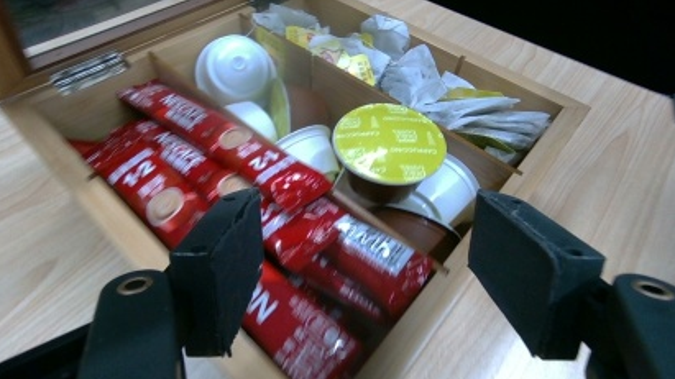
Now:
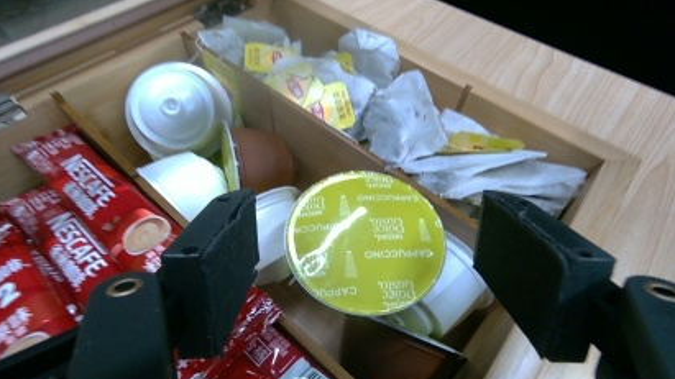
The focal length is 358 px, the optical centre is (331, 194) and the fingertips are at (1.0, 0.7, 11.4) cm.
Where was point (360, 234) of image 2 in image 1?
[386, 138]
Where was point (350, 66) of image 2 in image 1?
[370, 43]
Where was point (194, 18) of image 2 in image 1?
[248, 4]
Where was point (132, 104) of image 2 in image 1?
[207, 62]
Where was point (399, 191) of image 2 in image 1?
[413, 115]
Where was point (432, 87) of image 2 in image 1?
[435, 56]
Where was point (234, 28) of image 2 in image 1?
[278, 13]
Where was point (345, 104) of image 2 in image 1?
[367, 70]
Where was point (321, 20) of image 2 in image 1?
[347, 9]
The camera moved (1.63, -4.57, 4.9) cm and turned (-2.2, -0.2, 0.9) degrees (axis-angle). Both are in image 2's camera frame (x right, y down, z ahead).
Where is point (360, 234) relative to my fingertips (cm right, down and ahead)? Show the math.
Same point in image 1: (386, 138)
Lens distortion: small
With the camera's turn undone = (386, 138) rotated by (2.2, 0.2, -0.9) degrees = (387, 123)
Disparity in y = 123 − 234 = -111 px
Pixels from centre = 123 − 194 = -71 px
Depth = (focal length × move down − pixels from centre × move ahead) ÷ disparity = (358 × (-4.57) − (-71) × 4.9) ÷ (-111) = (-1636.06 − (-347.9)) ÷ (-111) = -1288.16 ÷ (-111) = 11.6 cm
Right of the camera = (x − centre x) × depth ÷ focal length = (360 − 331) × 11.6 ÷ 358 = 0.9 cm
Down from the camera = (y − centre y) × depth ÷ focal length = (234 − 194) × 11.6 ÷ 358 = 1.3 cm
From the fingertips = (right, down, depth) − fingertips = (0.9, 1.3, 11.6) − (1.0, 0.7, 11.4) = (-0.1, 0.6, 0.2) cm
If I closed now, would that point be between the fingertips? yes
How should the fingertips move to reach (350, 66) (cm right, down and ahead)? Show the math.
Same point in image 1: (370, 43)
Lens distortion: small
With the camera's turn undone = (370, 43) rotated by (2.2, 0.2, -0.9) degrees = (369, 26)
Disparity in y = 26 − 66 = -40 px
Pixels from centre = 26 − 194 = -168 px
Depth = (focal length × move down − pixels from centre × move ahead) ÷ disparity = (358 × (-4.57) − (-168) × 4.9) ÷ (-40) = (-1636.06 − (-823.2)) ÷ (-40) = -812.86 ÷ (-40) = 20.3 cm
Right of the camera = (x − centre x) × depth ÷ focal length = (350 − 331) × 20.3 ÷ 358 = 1.1 cm
Down from the camera = (y − centre y) × depth ÷ focal length = (66 − 194) × 20.3 ÷ 358 = -7.3 cm
From the fingertips = (right, down, depth) − fingertips = (1.1, -7.3, 20.3) − (1.0, 0.7, 11.4) = (0.1, -8.0, 8.9) cm
If I closed now, would that point be between the fingertips? no
